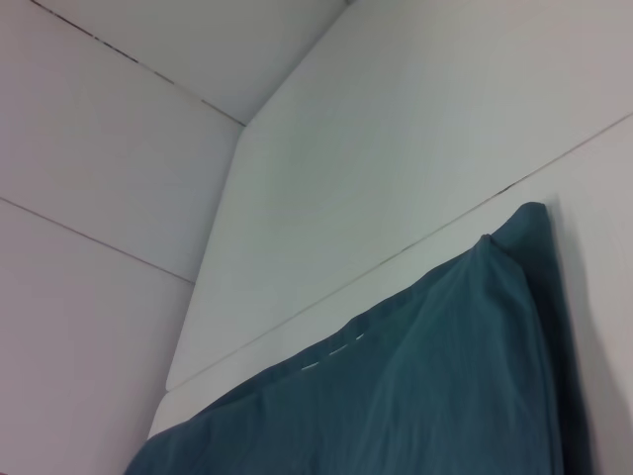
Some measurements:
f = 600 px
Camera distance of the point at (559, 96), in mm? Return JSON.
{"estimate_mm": 448}

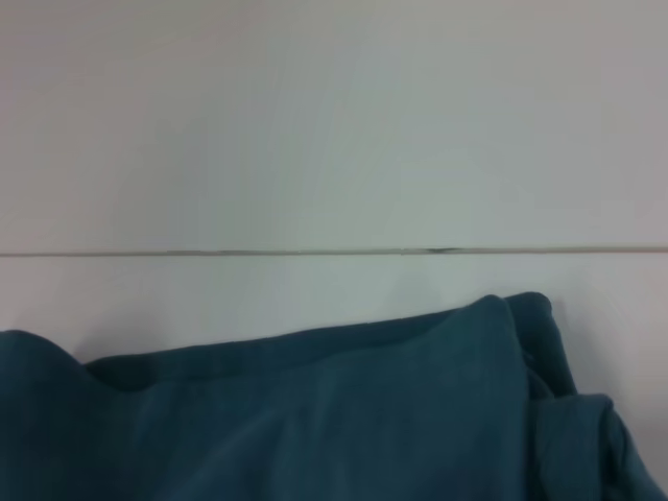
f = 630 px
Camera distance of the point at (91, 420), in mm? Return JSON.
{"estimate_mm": 293}

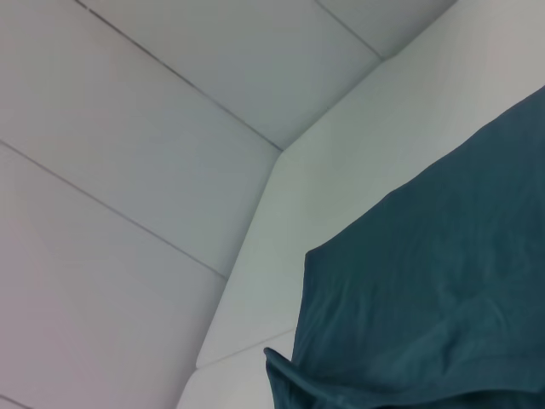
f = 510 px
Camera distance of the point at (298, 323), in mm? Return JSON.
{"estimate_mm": 704}

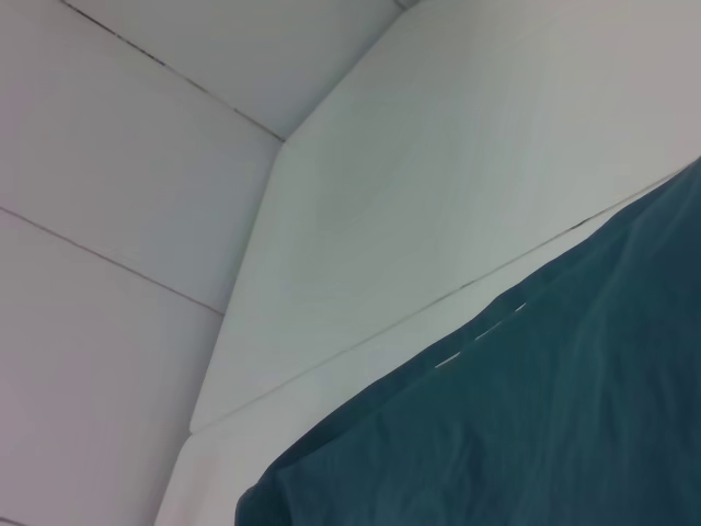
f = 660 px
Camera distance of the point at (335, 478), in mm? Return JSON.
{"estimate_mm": 553}

